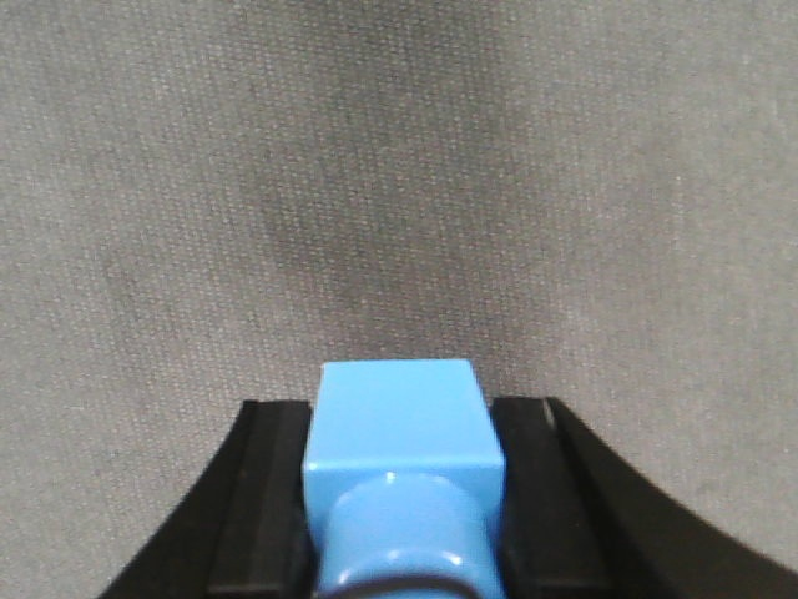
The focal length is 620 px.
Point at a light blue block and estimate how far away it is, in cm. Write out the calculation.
Position in the image: (403, 468)
Edges: (303, 475), (502, 479)
Size in the image = √((502 - 303)² + (479 - 475)²) = 199 px
Physical size ≈ 2.8 cm
Depth = focal length × physical size / size in the image = 620 × 2.8 / 199 = 8.7 cm
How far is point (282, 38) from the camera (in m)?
0.16
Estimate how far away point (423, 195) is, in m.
0.17
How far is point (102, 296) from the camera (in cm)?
17.6
